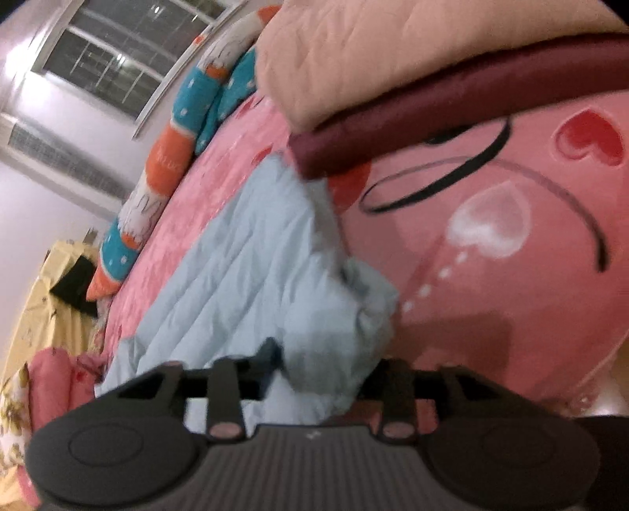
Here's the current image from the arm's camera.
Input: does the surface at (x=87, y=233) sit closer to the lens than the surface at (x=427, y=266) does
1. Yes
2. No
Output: 2
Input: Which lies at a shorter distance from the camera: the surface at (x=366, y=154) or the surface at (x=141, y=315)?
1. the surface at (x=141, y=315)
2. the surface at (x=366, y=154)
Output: 2
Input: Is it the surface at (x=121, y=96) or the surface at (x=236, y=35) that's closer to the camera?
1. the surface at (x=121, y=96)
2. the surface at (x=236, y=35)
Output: 2
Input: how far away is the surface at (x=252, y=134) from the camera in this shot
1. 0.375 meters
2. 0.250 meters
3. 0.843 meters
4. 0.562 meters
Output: 4
